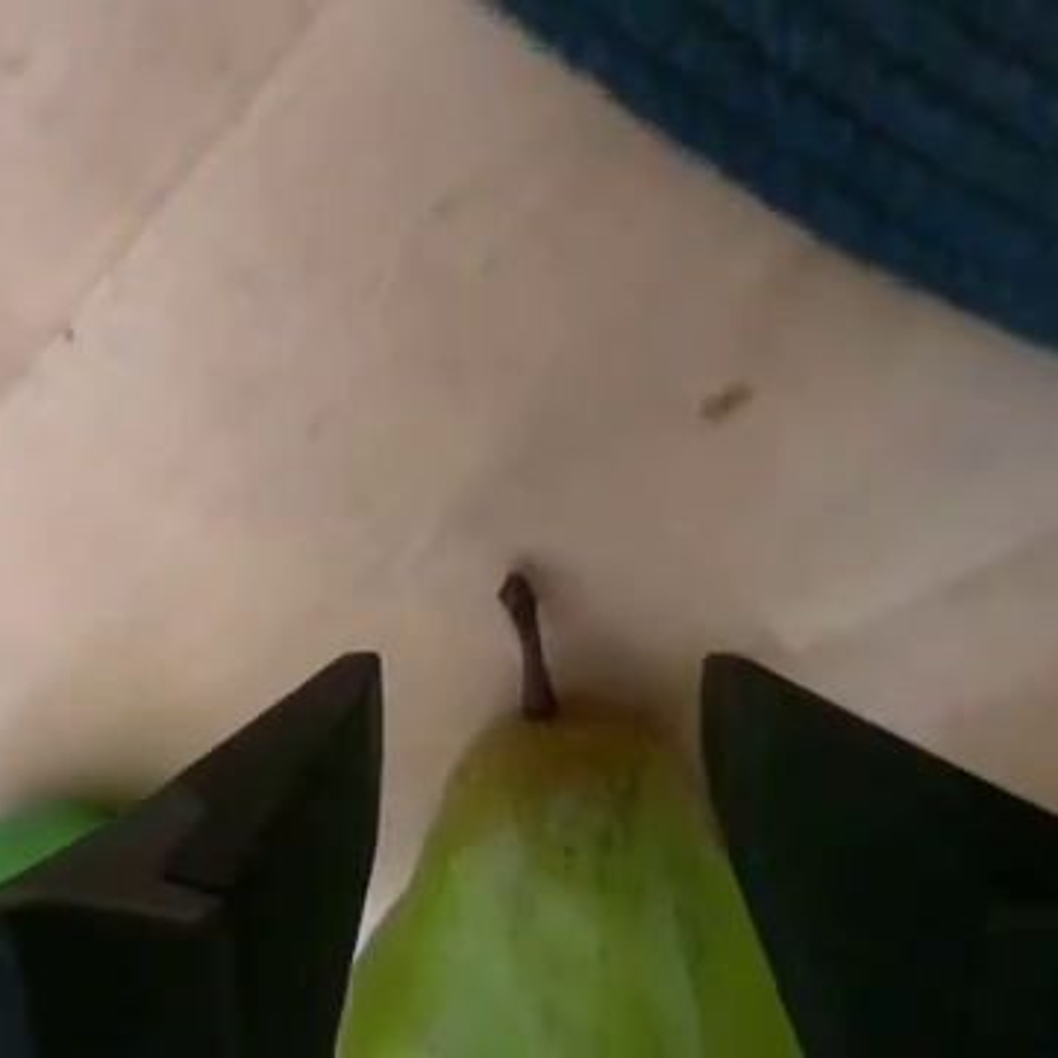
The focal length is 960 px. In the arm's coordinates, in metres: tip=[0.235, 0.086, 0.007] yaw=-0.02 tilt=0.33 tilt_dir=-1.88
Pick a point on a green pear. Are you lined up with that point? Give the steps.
Green pear: pixel (553, 880)
Spot straight below the gripper: (545, 617)
Offset right in the image ≈ 0.003 m
Offset up in the image ≈ -0.018 m
Image right, in the arm's axes = (cos(yaw), sin(yaw)) = (cos(-0.02), sin(-0.02)) = (1.000, -0.020)
Image up, in the arm's axes = (-sin(yaw), cos(yaw)) = (0.020, 1.000)
Move = offset right × image right + offset up × image up = 0.003 × (1.000, -0.020) + (-0.018) × (0.020, 1.000) = (0.003, -0.018) m
Target = tip + move = (0.235, 0.086) + (0.003, -0.018) = (0.238, 0.068) m
Distance to move = √(0.003² + (-0.018)²) = 0.018 m
Lined up (within 0.02 m)? 0.018 < 0.02, so yes
